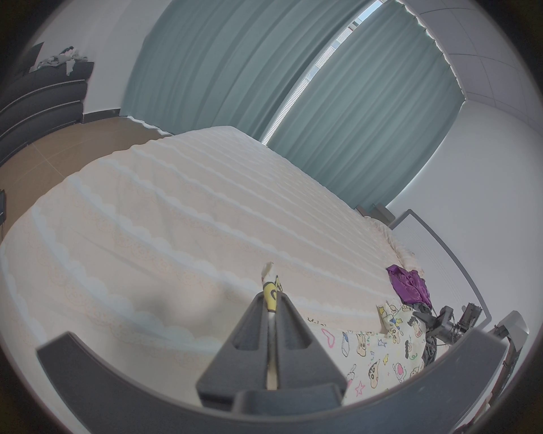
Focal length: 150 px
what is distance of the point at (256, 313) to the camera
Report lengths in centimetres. 6.9
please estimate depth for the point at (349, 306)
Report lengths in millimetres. 239
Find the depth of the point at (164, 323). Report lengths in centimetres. 9.1
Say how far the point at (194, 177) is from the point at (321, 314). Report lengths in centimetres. 33.4
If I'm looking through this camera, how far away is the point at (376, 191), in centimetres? 157.0
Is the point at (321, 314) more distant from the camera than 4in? Yes.
